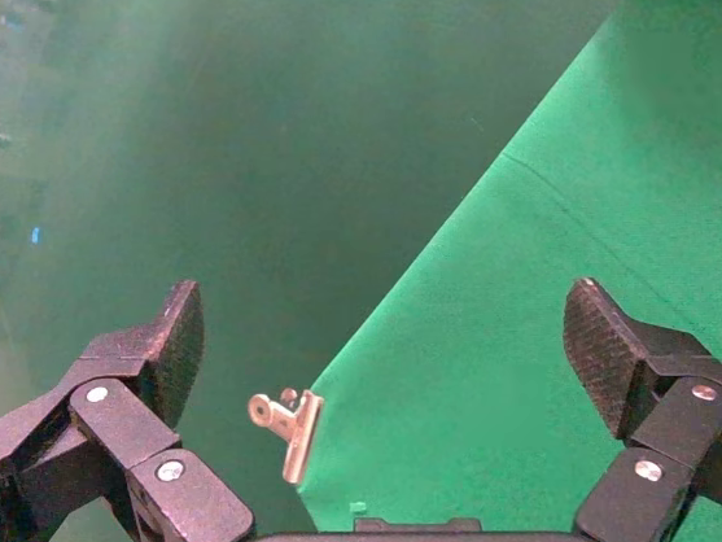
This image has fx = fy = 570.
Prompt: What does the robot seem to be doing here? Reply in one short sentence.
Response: It seems to be reaching toward the edge of a green sheet, perhaps to handle what is fastened there.

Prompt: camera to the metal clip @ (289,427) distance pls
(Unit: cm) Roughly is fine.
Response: 44 centimetres.

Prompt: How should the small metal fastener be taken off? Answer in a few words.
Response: Squeeze its handles, then lift gently

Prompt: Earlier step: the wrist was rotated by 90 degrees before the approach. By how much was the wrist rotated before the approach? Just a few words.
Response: 90 degrees

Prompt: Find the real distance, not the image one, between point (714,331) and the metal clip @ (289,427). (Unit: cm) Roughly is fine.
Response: 30 centimetres.

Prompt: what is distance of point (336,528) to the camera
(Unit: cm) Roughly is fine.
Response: 42 centimetres.

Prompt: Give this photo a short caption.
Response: Open gripper above a green surface

